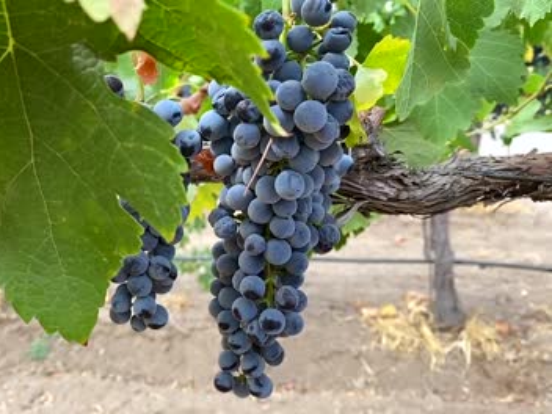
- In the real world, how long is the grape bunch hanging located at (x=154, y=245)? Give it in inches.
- 4.7 in.
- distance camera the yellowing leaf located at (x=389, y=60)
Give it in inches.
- 29.3 in.
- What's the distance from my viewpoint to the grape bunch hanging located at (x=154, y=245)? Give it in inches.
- 27.7 in.
